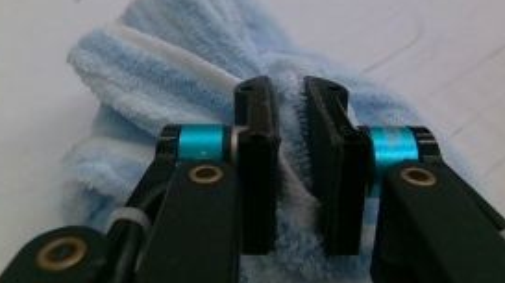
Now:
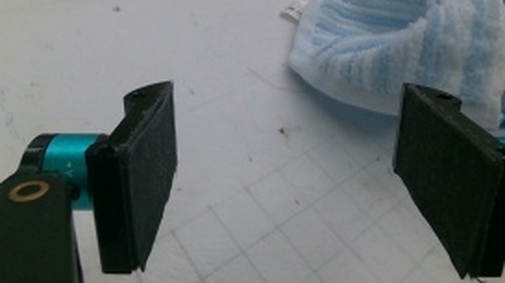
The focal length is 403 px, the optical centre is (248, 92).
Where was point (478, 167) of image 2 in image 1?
on the gripper
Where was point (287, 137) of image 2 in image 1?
hidden
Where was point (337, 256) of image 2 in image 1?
out of view
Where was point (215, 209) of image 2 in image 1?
hidden
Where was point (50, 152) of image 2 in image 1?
on the gripper
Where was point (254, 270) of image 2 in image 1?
out of view
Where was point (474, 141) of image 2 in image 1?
on the gripper
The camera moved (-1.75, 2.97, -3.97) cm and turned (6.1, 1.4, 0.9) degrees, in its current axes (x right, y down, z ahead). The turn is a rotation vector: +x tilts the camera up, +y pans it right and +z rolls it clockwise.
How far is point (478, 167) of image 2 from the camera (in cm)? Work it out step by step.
In image 1: it moves with the camera, so can't triangulate
Estimated depth ≈ 7.1 cm
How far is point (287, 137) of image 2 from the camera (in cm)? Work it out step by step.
In image 1: hidden, so can't triangulate
Estimated depth ≈ 21.7 cm
